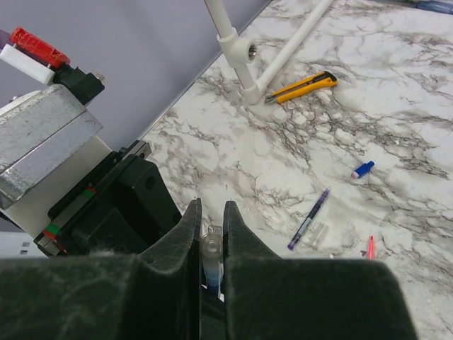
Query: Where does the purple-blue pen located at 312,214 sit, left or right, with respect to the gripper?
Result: Right.
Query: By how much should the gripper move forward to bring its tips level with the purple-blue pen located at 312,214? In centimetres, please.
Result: 15.5 cm.
